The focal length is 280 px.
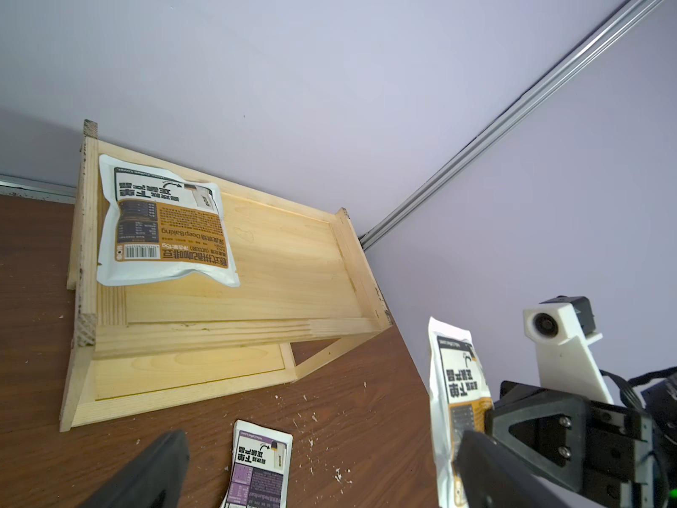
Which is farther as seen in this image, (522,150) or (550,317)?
(522,150)

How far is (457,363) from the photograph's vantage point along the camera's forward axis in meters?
0.199

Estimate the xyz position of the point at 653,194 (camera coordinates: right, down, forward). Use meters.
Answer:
(0.555, -0.098, 0.557)

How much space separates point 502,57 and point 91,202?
2.158 feet

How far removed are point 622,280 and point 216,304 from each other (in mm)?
715

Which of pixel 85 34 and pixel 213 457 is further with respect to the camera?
pixel 213 457

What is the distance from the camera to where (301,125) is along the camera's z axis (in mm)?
491

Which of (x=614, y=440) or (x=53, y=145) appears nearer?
(x=614, y=440)

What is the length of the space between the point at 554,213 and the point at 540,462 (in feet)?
1.864

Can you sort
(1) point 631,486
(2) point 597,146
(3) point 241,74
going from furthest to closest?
(2) point 597,146, (3) point 241,74, (1) point 631,486

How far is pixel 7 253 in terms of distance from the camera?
12.33 inches

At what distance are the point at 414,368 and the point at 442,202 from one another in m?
0.413

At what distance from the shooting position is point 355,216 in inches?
31.41

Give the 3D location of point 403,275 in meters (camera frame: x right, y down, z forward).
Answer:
(0.183, 0.063, 0.837)

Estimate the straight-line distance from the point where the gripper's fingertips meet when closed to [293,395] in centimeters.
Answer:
42.0

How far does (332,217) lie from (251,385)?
0.260 metres

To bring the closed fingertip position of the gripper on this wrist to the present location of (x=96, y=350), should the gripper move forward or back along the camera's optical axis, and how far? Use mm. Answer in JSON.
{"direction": "forward", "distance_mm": 64}

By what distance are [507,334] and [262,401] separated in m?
0.560

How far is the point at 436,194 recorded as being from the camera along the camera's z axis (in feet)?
2.620

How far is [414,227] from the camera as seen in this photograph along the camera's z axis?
2.721ft

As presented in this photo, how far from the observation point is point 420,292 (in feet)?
2.638

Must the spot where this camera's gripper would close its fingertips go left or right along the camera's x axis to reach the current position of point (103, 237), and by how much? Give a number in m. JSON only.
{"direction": "left", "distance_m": 0.154}

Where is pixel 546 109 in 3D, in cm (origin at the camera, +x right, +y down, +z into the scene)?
(43.9, -28.5, 66.2)

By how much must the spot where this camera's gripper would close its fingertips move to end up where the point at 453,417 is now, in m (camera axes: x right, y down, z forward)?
(0.077, 0.038, 0.084)

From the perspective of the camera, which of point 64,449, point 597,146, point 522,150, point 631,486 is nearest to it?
point 631,486

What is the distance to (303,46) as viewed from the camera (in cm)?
39.1

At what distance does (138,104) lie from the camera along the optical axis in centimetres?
36.5
